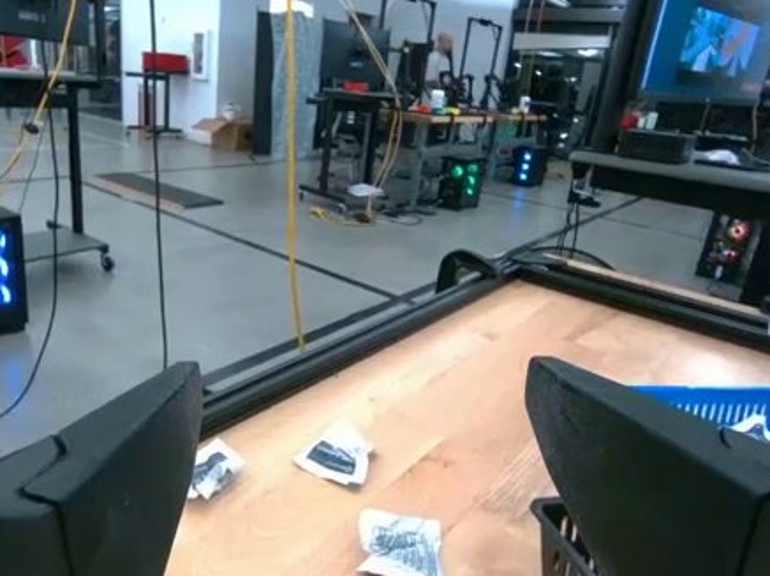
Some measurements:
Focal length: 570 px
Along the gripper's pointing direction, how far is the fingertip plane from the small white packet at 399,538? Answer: around 0.147 m
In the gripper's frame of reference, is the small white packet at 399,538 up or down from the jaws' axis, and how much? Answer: down: 0.183 m
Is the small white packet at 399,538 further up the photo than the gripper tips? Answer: no
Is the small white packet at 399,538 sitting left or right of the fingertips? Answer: right
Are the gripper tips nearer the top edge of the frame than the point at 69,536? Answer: yes
